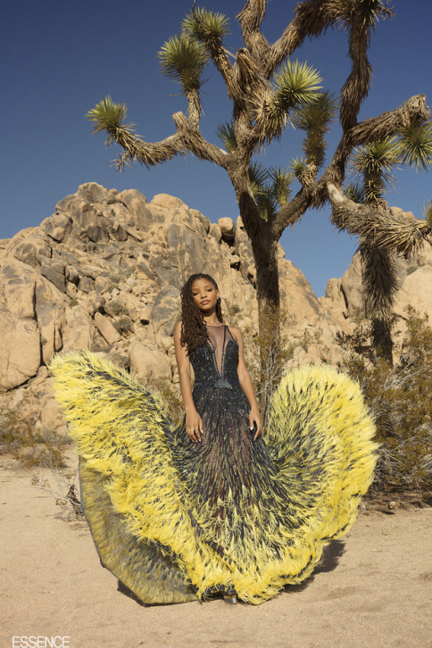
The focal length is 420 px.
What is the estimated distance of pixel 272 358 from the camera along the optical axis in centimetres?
647

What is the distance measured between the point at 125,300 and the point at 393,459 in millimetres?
18476

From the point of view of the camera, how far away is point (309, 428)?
279cm

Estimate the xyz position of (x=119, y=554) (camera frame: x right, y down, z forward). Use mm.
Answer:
(-562, 1339, 2460)

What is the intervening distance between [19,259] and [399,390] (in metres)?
19.1

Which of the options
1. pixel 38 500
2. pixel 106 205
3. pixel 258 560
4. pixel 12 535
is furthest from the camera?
pixel 106 205

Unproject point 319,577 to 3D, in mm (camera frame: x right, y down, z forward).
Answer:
(691, 1681, 2810)

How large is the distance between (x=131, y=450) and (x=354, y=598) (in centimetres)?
148

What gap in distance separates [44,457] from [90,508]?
5.77 meters

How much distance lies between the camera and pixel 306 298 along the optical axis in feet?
93.7

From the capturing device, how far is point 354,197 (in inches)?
319

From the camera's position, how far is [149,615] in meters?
2.35

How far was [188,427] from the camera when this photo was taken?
261 cm

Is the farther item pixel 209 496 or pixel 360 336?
pixel 360 336

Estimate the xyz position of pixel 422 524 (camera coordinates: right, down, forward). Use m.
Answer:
(2.00, 1.94, 4.09)

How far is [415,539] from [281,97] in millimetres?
5665

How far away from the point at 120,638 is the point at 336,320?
2554 cm

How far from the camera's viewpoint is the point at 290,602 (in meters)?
2.39

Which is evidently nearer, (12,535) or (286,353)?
(12,535)

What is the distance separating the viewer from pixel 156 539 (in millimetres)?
2315

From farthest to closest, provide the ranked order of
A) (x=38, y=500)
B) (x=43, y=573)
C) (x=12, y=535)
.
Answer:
(x=38, y=500)
(x=12, y=535)
(x=43, y=573)

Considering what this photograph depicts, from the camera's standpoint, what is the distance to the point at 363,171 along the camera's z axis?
7.54m

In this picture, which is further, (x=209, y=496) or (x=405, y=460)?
(x=405, y=460)
